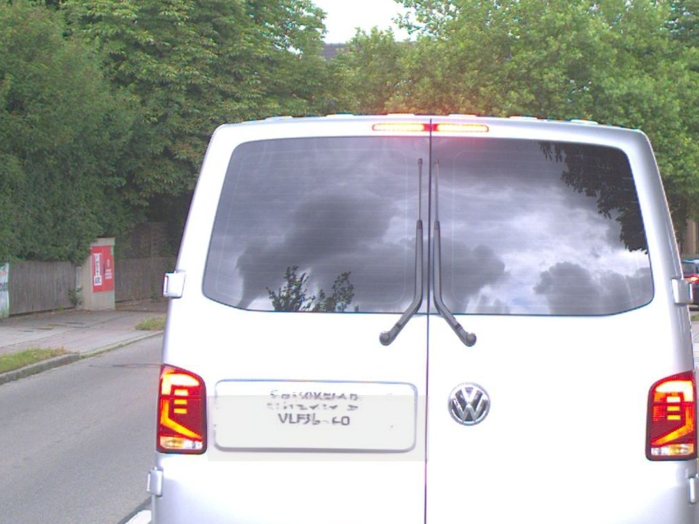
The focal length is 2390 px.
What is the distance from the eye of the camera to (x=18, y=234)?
137 ft

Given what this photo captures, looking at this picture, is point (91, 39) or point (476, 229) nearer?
point (476, 229)

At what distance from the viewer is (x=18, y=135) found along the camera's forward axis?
41417mm

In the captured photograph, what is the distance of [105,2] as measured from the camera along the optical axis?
174ft

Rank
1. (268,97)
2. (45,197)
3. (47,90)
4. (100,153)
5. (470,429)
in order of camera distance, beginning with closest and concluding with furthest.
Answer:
(470,429)
(47,90)
(45,197)
(100,153)
(268,97)

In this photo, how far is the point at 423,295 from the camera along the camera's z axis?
7617 mm

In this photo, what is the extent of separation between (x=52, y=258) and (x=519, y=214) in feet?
131

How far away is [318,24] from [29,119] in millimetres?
19006

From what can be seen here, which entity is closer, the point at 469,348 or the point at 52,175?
the point at 469,348

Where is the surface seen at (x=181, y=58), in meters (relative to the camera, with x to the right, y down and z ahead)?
(-3.76, -4.52, 53.71)

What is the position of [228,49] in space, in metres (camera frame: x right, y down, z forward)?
(-2.71, -4.72, 53.52)

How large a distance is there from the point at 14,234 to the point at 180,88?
12.5 metres

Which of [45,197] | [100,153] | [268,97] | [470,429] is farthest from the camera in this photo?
[268,97]

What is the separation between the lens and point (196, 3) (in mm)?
52960

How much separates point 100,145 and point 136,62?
582cm

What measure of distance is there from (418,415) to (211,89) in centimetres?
4721

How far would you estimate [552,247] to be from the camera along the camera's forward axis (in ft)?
24.8

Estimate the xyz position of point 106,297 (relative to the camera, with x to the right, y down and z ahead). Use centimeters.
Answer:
(-525, 75, 5181)

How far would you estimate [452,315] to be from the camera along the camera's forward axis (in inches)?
297

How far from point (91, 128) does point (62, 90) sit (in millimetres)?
961

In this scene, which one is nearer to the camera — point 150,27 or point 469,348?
point 469,348

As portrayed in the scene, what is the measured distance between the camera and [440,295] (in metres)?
7.62

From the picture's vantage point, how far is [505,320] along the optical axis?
7.60 meters
